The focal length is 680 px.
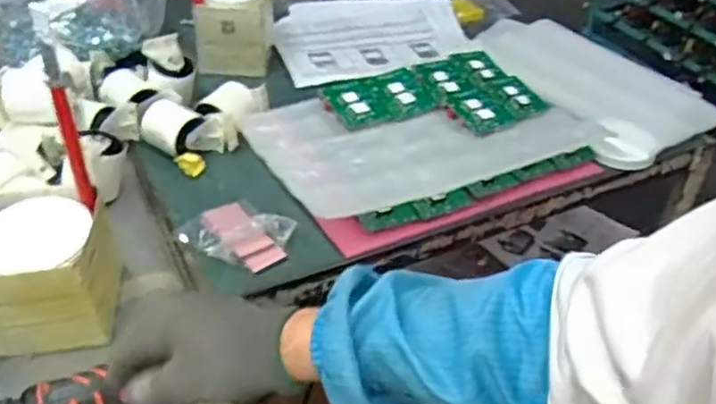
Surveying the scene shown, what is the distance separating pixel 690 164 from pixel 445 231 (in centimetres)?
44.4

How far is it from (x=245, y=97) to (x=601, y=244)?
2.333 ft

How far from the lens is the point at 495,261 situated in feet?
3.677

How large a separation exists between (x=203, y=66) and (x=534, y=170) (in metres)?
0.533

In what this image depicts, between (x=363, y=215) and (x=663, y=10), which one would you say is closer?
(x=363, y=215)

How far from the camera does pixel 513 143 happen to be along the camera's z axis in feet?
2.866

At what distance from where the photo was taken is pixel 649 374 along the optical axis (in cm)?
28.6

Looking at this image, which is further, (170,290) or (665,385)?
(170,290)

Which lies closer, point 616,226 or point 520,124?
point 520,124

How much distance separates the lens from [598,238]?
4.009ft

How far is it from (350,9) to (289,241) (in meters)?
0.654

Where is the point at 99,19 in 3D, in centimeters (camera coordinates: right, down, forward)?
(-39.9, -28.3, 106.0)

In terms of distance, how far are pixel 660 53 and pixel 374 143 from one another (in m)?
2.109

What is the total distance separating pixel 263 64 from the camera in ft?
3.517

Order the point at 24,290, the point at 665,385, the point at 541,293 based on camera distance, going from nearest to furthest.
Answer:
the point at 665,385
the point at 541,293
the point at 24,290

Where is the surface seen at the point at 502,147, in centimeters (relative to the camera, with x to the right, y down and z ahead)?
(18.6, -7.1, 87.0)

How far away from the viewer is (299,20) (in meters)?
1.255

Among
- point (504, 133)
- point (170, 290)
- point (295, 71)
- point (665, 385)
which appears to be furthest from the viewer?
point (295, 71)

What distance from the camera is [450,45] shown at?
1227 millimetres

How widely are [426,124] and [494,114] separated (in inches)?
3.62

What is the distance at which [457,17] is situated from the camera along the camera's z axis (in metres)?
1.304

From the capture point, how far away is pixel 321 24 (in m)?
1.241

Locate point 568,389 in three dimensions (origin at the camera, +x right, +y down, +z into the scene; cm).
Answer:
(11.3, 10.1, 36.5)
